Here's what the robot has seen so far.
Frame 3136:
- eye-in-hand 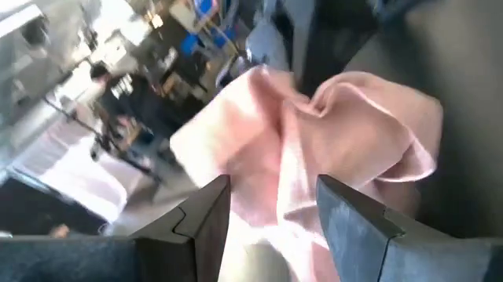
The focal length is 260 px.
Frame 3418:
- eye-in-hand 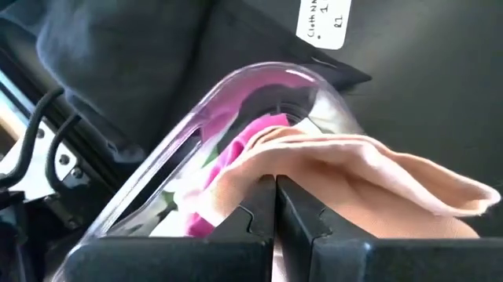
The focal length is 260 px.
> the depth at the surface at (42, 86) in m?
0.22 metres
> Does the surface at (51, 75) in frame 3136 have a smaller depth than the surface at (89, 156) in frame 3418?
No
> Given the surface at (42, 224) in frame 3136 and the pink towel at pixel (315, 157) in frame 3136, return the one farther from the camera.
The surface at (42, 224) in frame 3136
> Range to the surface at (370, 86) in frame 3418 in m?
0.18 metres
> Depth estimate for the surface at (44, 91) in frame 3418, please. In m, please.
0.22 metres
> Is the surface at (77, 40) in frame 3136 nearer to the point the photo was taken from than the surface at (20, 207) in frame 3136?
No
